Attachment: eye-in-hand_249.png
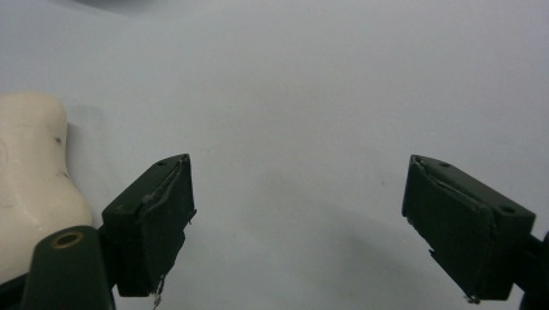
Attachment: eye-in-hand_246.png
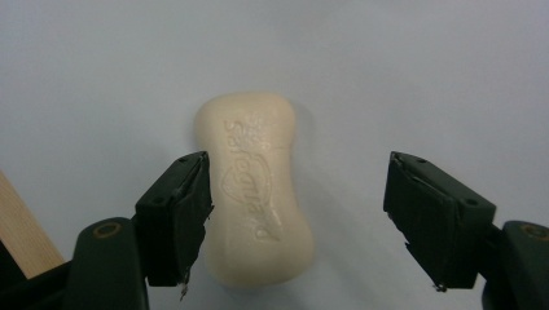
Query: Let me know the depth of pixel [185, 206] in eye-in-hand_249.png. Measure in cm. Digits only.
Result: 8.8
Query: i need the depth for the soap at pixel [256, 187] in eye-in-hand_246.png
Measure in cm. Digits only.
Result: 12.3
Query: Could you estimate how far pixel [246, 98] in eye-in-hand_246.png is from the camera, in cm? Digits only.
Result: 13.5
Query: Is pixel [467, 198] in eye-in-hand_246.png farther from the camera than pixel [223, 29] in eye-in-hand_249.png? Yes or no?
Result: No
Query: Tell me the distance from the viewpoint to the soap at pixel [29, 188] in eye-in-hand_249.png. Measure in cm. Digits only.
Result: 10.4
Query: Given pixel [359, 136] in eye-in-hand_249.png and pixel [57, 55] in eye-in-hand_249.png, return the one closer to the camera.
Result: pixel [359, 136] in eye-in-hand_249.png
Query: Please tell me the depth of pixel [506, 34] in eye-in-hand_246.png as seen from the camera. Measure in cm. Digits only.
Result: 17.5
